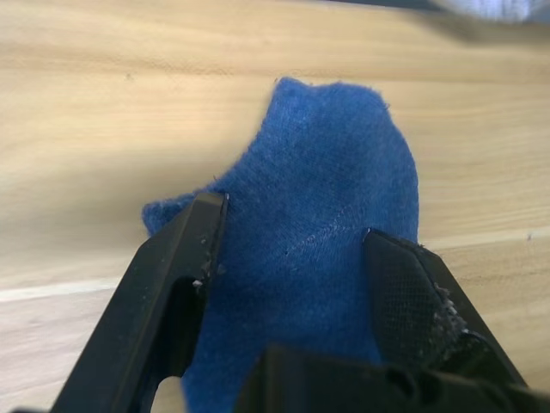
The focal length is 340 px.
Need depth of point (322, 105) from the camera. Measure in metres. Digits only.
0.126

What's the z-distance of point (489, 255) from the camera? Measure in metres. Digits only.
0.129

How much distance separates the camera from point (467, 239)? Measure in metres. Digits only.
0.126

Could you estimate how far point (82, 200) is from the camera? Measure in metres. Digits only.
0.113

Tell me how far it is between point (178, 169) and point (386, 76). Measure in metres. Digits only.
0.088

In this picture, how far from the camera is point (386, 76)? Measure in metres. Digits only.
0.132

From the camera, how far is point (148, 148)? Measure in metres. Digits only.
0.118

